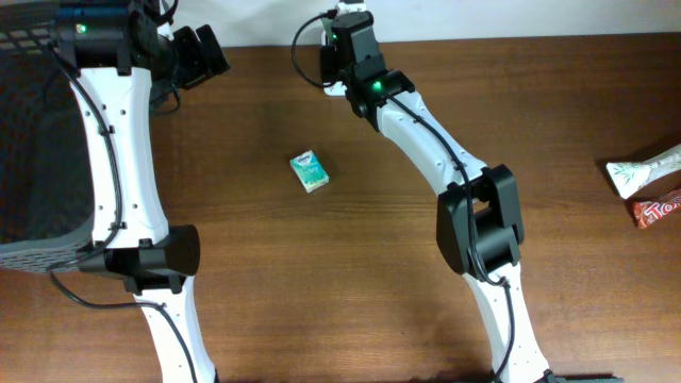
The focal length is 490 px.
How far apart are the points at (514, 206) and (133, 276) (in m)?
0.451
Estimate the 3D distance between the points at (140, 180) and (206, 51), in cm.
24.0
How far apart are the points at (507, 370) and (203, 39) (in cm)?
61.1
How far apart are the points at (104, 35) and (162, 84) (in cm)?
15.2
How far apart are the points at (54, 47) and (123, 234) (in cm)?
19.3
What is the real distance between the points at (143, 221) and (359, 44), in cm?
38.9
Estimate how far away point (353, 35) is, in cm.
68.5
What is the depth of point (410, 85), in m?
0.680
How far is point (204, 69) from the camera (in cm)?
63.2
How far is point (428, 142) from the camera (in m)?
0.616
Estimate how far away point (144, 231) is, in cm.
49.0
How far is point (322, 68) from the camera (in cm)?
83.5
